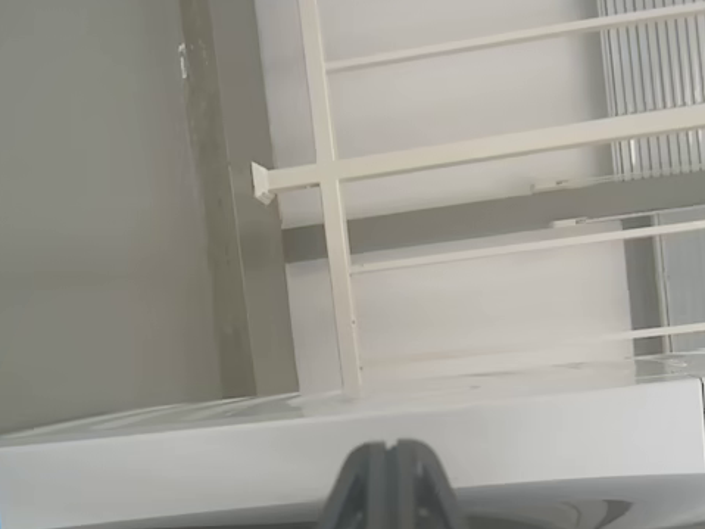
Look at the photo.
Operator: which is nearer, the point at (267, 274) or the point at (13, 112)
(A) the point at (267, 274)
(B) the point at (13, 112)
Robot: (B)
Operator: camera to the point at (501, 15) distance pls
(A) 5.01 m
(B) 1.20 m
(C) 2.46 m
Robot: (B)
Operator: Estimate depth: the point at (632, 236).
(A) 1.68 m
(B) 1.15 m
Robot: (B)
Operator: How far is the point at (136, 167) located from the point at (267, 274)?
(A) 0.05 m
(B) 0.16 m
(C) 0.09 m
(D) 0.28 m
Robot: (D)
